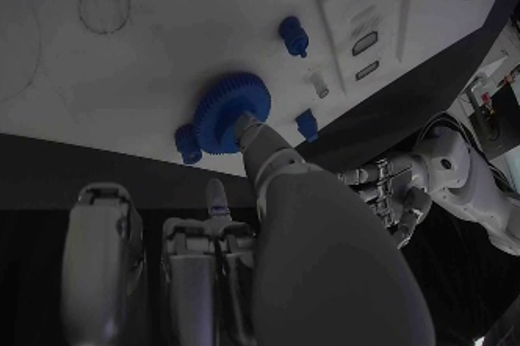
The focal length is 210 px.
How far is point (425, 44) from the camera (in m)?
0.16
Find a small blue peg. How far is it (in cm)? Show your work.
Pixel: (297, 35)
Edges: (284, 18), (304, 57)
Apparent size = sqrt((304 - 284)^2 + (57 - 18)^2) = 44 px
True size ≈ 2.3 cm
Depth = focal length * true size / apparent size = 210 * 2.3 / 44 = 11.0 cm
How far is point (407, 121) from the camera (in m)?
0.41
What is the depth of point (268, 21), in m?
0.11
